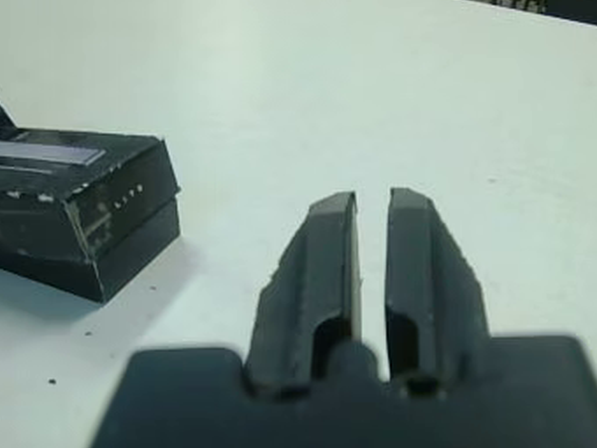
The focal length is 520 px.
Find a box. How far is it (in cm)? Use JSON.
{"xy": [72, 211], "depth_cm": 18.0}
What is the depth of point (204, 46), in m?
0.432
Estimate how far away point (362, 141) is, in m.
0.332
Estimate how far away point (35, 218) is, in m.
0.185
